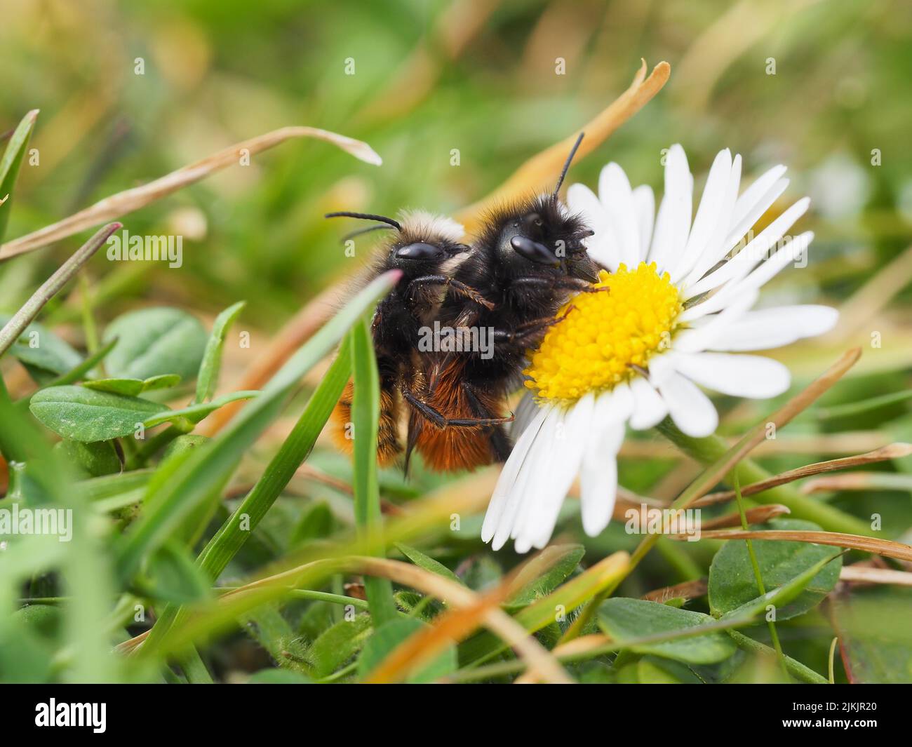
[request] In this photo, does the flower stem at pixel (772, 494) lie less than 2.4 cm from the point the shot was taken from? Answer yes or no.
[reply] No.
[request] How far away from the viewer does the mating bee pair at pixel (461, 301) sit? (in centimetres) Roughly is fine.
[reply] 5
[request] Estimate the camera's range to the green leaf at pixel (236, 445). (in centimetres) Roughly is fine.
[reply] 4
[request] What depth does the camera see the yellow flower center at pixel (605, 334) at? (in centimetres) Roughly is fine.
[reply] 5
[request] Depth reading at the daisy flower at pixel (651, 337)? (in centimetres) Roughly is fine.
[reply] 5
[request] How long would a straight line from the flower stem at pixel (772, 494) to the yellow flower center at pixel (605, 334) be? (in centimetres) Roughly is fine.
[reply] 1
